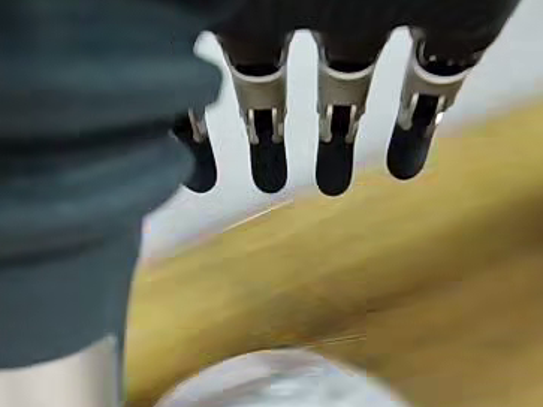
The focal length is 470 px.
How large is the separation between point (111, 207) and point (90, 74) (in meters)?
0.014

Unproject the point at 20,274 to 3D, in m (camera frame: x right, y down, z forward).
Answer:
(-0.027, 0.008, 0.049)

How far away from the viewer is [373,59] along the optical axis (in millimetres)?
99

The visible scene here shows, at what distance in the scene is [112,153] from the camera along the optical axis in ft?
0.174

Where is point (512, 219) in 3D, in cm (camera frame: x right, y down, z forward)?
(11.5, 0.8, 23.2)

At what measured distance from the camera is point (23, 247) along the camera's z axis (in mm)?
48

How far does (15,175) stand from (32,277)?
0.011 meters

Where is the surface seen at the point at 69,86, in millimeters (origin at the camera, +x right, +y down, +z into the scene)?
(-20, -12, 49)

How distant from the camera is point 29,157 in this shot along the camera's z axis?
0.048 metres

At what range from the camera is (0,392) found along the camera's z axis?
0.179 ft

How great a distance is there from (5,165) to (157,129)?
0.017 m

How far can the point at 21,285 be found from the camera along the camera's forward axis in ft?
0.164

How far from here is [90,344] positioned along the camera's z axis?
5.7 centimetres

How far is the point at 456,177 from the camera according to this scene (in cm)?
22.4

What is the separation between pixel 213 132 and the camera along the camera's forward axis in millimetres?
221

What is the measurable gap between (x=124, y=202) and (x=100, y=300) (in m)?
0.013
